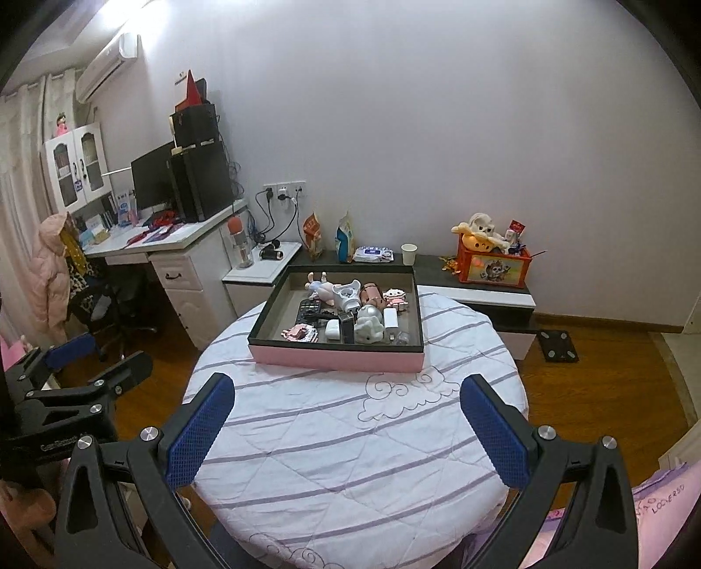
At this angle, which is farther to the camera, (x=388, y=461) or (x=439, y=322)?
(x=439, y=322)

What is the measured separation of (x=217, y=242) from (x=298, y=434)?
1.121 metres

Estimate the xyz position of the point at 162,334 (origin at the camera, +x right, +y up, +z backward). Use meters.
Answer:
(-1.311, -0.245, -1.599)

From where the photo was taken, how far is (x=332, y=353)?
0.402 m

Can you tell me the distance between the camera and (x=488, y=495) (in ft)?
0.755

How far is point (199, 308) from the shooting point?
3.946 ft

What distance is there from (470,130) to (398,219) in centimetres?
57.4

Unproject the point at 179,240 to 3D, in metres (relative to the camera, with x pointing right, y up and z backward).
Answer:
(-0.703, 0.250, -0.971)

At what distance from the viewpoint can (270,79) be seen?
0.953 meters

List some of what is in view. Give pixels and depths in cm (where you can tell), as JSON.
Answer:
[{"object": "calculator", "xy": [308, 312], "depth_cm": 51.4}, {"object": "pink box", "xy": [338, 357], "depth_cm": 40.5}, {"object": "white earbud case", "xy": [333, 329]}]

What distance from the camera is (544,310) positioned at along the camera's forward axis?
134.2 centimetres

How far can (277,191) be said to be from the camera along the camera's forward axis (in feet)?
4.294

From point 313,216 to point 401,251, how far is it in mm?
487

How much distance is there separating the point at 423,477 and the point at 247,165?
1.512m

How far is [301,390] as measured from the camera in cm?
39.7

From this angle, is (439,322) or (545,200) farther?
(545,200)

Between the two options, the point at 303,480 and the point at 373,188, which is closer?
the point at 303,480

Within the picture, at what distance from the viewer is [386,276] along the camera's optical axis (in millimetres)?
574
